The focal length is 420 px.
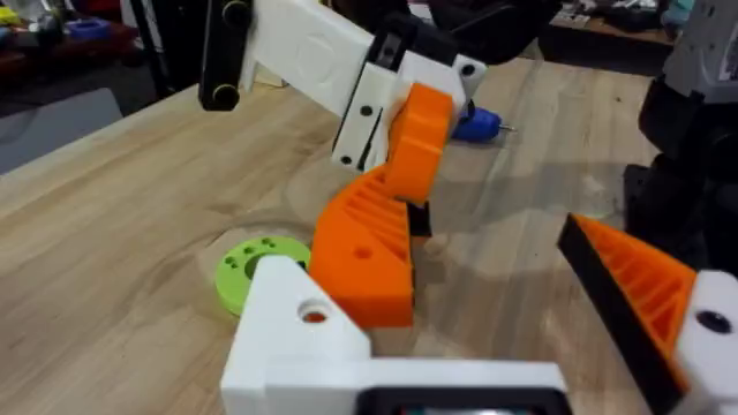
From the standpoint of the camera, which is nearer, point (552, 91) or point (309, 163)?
point (309, 163)

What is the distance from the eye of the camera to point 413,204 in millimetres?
173

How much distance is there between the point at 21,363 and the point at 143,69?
126.31 inches

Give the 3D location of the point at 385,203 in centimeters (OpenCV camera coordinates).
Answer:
(0.8, -0.3, 16.6)

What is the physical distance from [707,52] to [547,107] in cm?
39.9

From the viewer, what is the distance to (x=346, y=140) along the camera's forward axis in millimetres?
271

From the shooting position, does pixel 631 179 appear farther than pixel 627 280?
Yes

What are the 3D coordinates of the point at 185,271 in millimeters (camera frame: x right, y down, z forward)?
(-169, 56, 393)

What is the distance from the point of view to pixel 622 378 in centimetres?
31.6

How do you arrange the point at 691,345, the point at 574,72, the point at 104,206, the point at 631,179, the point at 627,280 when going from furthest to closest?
the point at 574,72
the point at 631,179
the point at 104,206
the point at 627,280
the point at 691,345

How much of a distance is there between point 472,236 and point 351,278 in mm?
336

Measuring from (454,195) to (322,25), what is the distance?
288 mm

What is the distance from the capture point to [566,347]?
33.6 centimetres

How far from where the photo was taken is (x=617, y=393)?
1.003ft

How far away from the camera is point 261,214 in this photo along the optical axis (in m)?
0.462

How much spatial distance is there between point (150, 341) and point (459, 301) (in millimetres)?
258

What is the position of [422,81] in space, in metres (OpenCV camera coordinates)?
(0.026, -0.060, 0.192)

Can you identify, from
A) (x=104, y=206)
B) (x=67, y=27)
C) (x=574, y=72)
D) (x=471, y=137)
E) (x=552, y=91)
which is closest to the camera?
(x=104, y=206)

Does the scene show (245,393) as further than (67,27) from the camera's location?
No

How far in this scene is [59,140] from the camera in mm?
1332

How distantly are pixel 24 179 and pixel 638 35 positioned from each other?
1798 mm

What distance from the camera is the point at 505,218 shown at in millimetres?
465

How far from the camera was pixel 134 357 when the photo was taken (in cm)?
32.1
